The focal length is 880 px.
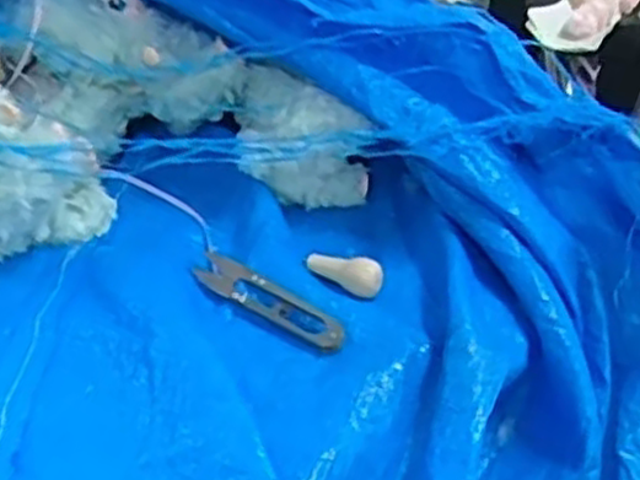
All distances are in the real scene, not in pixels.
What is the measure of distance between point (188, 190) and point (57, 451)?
0.712 feet

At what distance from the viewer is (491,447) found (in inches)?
20.00

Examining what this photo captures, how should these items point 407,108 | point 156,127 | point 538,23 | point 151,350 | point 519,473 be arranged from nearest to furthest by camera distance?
point 151,350, point 519,473, point 407,108, point 156,127, point 538,23

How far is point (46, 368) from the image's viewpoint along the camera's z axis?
448mm

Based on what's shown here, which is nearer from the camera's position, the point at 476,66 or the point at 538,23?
the point at 476,66

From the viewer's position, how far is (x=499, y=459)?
49.9 centimetres

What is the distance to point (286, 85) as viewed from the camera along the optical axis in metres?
0.593

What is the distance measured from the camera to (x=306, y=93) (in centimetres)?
55.9

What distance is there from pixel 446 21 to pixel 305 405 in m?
0.251

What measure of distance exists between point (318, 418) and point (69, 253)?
18.8cm

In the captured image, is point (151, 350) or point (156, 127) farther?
point (156, 127)

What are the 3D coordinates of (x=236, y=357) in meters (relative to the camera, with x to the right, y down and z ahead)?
(-0.043, 0.061, 0.459)

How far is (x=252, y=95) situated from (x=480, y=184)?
17.7 cm

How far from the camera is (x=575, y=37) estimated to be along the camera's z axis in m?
0.788

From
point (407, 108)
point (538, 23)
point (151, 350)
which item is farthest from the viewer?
point (538, 23)

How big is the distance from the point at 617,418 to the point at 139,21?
1.339ft

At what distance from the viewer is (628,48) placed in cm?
75.3

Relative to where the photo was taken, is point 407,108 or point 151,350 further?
point 407,108

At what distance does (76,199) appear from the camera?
0.546m

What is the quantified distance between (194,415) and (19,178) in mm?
170

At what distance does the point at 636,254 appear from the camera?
576mm

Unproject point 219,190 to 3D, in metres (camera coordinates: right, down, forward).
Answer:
(-0.065, -0.032, 0.576)

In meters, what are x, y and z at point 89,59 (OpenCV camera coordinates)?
(-0.149, -0.117, 0.582)
